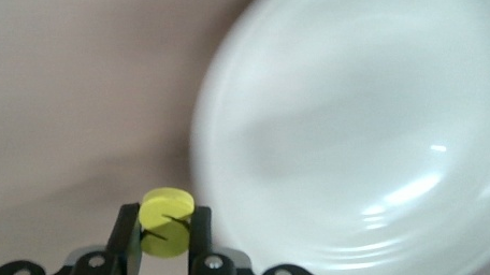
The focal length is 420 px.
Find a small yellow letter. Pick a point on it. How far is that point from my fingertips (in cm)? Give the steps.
Where the fingertips would meet: pixel (167, 232), depth ≈ 16.4 cm
Small yellow letter: pixel (168, 220), depth ≈ 14.8 cm
Forward = object depth - fingertip depth = 14.8 - 16.4 = -1.6 cm
Right of the fingertips ≈ 0.1 cm
Down from the fingertips ≈ -1.0 cm
Distance = sqrt(forward^2 + right^2 + down^2) = sqrt((-1.6)^2 + 0.1^2 + (-1.0)^2) = 1.9 cm
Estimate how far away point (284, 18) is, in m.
0.20
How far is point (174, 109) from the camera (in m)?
0.21
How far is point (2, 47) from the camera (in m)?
0.20
